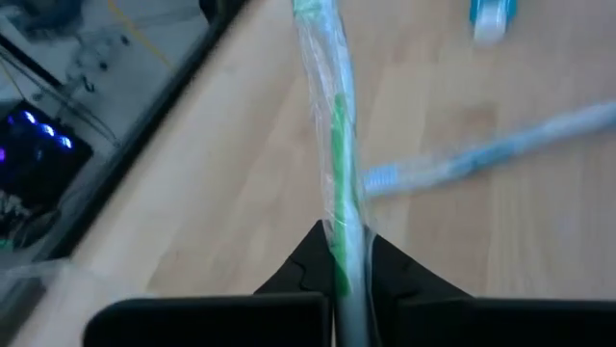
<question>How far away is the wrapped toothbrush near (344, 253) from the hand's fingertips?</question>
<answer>2.9 cm</answer>
